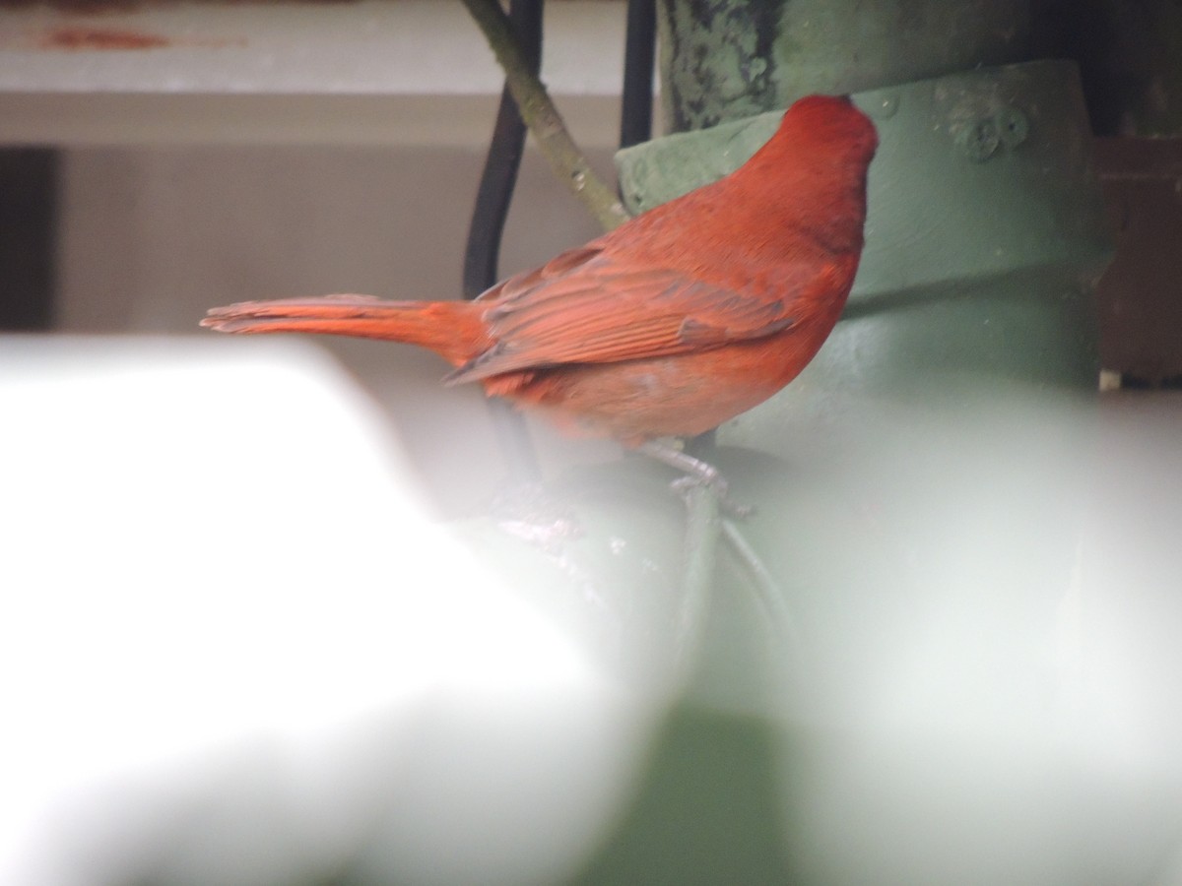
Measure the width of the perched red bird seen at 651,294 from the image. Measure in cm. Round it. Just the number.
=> 6
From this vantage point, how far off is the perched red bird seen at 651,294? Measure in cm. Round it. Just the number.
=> 46
